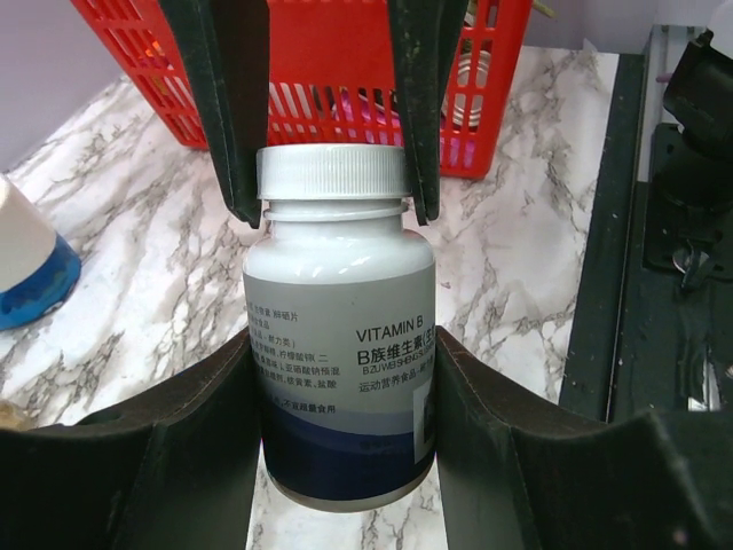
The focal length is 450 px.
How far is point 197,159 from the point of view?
550 mm

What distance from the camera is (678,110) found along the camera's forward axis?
1.178ft

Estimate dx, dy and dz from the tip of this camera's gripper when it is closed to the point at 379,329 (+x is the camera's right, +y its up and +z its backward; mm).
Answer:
(9, 8, 49)

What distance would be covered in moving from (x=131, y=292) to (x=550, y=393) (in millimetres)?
392

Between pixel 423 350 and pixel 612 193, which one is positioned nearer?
pixel 423 350

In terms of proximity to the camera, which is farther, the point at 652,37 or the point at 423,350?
the point at 652,37

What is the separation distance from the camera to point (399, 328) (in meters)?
0.103

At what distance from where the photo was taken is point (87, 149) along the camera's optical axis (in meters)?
0.594

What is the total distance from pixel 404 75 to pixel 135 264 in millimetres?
449

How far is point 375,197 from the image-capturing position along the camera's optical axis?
9.9cm

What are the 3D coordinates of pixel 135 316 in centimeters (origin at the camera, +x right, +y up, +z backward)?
(-22.1, -3.4, -42.2)

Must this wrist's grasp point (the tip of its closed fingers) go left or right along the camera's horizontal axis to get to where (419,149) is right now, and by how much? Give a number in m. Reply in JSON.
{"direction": "right", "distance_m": 0.017}

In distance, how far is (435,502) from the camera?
0.302 meters

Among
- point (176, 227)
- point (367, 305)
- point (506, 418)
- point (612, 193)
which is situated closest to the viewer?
point (506, 418)

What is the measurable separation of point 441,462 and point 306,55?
369mm

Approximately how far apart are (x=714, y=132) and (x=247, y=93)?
1.253ft

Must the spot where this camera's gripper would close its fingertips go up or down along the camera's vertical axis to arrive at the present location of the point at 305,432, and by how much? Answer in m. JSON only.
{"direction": "down", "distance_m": 0.017}

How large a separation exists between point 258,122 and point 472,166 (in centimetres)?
37.2

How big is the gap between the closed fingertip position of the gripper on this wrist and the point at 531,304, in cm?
27.2

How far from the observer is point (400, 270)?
100 mm

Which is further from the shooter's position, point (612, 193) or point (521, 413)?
point (612, 193)

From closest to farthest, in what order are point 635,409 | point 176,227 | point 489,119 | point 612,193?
point 635,409 → point 489,119 → point 612,193 → point 176,227

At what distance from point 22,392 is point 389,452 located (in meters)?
0.421

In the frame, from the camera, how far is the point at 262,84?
0.112m

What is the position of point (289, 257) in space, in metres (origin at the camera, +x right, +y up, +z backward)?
(-0.018, 0.005, -0.099)

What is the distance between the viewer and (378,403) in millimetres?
104

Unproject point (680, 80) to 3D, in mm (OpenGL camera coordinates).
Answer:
(244, 157, -348)
